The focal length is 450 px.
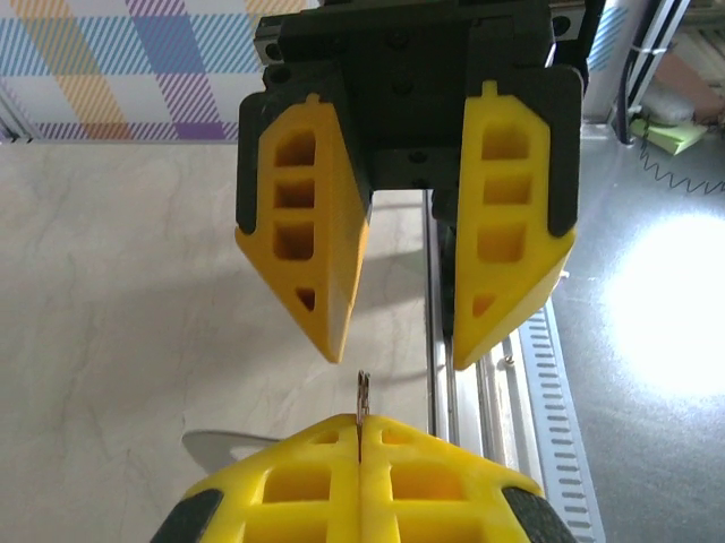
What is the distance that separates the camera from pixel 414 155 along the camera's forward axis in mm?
151

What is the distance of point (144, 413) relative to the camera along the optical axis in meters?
0.44

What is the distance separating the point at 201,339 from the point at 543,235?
451 millimetres

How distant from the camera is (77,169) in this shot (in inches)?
27.27

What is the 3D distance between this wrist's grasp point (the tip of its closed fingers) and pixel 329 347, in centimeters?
2.3

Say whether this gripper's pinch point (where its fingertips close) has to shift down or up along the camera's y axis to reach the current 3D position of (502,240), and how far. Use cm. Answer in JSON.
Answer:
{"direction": "up", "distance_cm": 4.3}

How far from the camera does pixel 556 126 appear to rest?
9.9 cm

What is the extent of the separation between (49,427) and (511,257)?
0.49m

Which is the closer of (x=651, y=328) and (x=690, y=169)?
(x=651, y=328)

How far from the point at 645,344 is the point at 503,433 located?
0.19 meters

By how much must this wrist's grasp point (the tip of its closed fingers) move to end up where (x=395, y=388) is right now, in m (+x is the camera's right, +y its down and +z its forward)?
(0.039, 0.080, 0.349)

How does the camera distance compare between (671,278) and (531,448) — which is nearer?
(531,448)

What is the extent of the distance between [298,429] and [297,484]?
0.37m

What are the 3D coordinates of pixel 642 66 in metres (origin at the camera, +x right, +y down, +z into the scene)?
(0.404, -0.292, 0.619)

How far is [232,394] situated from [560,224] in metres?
0.41

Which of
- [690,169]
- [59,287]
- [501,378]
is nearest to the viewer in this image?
[501,378]

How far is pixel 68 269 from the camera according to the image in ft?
1.84

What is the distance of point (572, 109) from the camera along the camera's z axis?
0.10 meters

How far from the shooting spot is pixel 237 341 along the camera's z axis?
484 mm

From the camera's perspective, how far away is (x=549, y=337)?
470mm

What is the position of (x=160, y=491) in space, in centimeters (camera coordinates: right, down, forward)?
(-17.4, 19.4, 39.1)

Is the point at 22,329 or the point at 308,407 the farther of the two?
the point at 22,329

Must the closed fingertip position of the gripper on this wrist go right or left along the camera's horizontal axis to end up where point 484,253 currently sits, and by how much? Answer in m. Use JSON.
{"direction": "right", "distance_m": 0.029}

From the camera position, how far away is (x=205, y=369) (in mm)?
464

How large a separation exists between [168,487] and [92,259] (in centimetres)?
32.3

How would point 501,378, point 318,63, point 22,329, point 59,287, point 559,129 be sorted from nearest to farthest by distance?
1. point 559,129
2. point 318,63
3. point 501,378
4. point 22,329
5. point 59,287

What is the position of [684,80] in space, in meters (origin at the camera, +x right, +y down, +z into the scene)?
(0.524, -0.307, 0.702)
